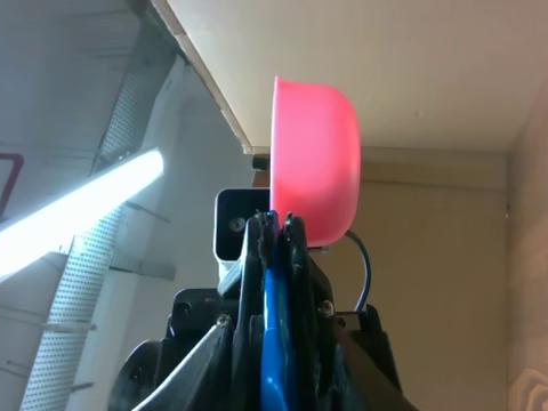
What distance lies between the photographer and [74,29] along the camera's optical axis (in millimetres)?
2314

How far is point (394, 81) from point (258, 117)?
403 mm

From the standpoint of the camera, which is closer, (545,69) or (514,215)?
(545,69)

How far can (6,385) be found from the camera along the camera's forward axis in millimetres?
1949

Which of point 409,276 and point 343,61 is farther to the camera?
point 409,276

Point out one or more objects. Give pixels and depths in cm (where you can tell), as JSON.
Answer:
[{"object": "pink scoop", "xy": [315, 154], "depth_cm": 13.2}, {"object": "blue handle", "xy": [273, 308]}]

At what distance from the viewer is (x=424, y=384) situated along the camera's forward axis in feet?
2.850

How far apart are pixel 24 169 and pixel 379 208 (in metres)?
2.024

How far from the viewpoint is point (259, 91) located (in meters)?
0.965

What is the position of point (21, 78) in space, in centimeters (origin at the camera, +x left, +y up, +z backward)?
(151.5, 76.4, -221.9)

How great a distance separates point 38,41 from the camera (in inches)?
89.49

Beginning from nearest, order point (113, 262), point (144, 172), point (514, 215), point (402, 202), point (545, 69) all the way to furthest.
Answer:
point (545, 69), point (514, 215), point (402, 202), point (144, 172), point (113, 262)

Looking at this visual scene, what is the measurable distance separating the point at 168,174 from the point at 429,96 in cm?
224.5

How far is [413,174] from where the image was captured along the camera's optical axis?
105.4 cm

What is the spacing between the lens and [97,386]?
2.354 meters

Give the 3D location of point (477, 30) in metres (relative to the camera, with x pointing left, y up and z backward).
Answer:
(-0.370, 0.318, -0.659)

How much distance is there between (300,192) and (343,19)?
0.680 meters

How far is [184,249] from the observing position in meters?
2.602
